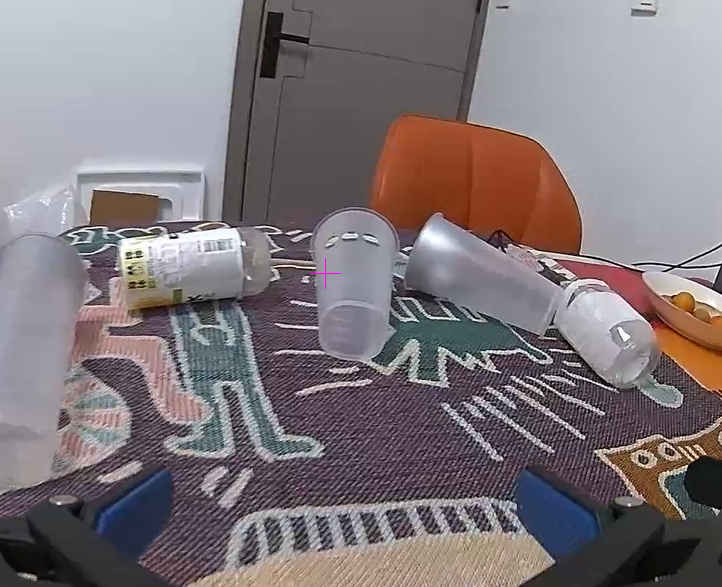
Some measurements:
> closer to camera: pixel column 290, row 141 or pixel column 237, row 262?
pixel column 237, row 262
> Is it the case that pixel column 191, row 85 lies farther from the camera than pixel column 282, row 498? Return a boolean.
True
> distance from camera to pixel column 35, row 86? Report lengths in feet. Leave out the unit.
4.8
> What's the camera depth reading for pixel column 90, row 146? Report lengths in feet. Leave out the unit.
5.3
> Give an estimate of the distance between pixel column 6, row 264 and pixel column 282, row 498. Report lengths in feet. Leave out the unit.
0.9
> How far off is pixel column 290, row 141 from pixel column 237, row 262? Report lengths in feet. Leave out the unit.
4.9
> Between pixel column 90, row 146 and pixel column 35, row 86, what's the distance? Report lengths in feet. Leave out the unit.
1.0
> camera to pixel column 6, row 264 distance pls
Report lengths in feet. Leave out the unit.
1.1
